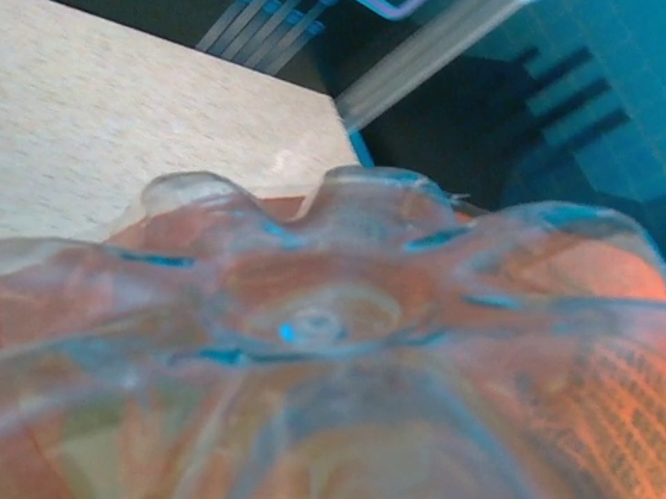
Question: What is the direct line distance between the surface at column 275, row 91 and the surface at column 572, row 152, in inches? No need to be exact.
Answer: 14 inches

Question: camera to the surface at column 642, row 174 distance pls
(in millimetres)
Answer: 615 millimetres

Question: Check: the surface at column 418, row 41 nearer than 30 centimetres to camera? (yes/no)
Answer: No

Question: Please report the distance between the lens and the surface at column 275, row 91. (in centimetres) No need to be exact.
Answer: 68 centimetres

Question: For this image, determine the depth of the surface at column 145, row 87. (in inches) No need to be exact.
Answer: 20 inches

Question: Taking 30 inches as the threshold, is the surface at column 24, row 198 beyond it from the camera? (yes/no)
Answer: No

